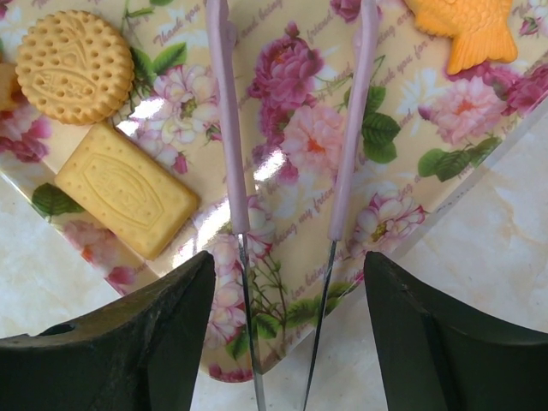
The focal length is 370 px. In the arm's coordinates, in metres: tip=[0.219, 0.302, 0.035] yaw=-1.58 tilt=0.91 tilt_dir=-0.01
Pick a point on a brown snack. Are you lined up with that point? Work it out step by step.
Brown snack: pixel (75, 73)
Spot straight below the gripper: (292, 255)
Gap right in the picture ≈ -0.092 m
Gap up in the picture ≈ 0.076 m
Picture right, in the arm's axes = (cos(yaw), sin(yaw)) = (cos(-1.58), sin(-1.58)) = (-0.009, -1.000)
Picture up, in the arm's axes = (-sin(yaw), cos(yaw)) = (1.000, -0.009)
Move = gap right · picture right + gap up · picture up = -0.092 · (-0.009, -1.000) + 0.076 · (1.000, -0.009) = (0.077, 0.091) m
Goal = tip + move = (0.219, 0.302) + (0.077, 0.091) = (0.296, 0.393) m
Length of the move = √(0.077² + 0.091²) = 0.119 m
Lined up (within 0.02 m)? 0.119 ≥ 0.02, so no
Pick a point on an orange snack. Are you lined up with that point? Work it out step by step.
Orange snack: pixel (466, 20)
Spot straight below the gripper: (292, 255)
Gap right in the picture ≈ 0.071 m
Gap up in the picture ≈ 0.098 m
Picture right, in the arm's axes = (cos(yaw), sin(yaw)) = (cos(-1.58), sin(-1.58)) = (-0.009, -1.000)
Picture up, in the arm's axes = (-sin(yaw), cos(yaw)) = (1.000, -0.009)
Move = gap right · picture right + gap up · picture up = 0.071 · (-0.009, -1.000) + 0.098 · (1.000, -0.009) = (0.097, -0.072) m
Goal = tip + move = (0.219, 0.302) + (0.097, -0.072) = (0.316, 0.230) m
Length of the move = √(0.097² + (-0.072)²) = 0.121 m
Lined up (within 0.02 m)? 0.121 ≥ 0.02, so no
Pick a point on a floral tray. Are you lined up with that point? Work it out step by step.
Floral tray: pixel (441, 119)
Spot straight below the gripper: (292, 255)
Gap right in the picture ≈ 0.066 m
Gap up in the picture ≈ 0.062 m
Picture right, in the arm's axes = (cos(yaw), sin(yaw)) = (cos(-1.58), sin(-1.58)) = (-0.009, -1.000)
Picture up, in the arm's axes = (-sin(yaw), cos(yaw)) = (1.000, -0.009)
Move = gap right · picture right + gap up · picture up = 0.066 · (-0.009, -1.000) + 0.062 · (1.000, -0.009) = (0.061, -0.067) m
Goal = tip + move = (0.219, 0.302) + (0.061, -0.067) = (0.280, 0.235) m
Length of the move = √(0.061² + (-0.067)²) = 0.091 m
Lined up (within 0.02 m)? 0.091 ≥ 0.02, so no
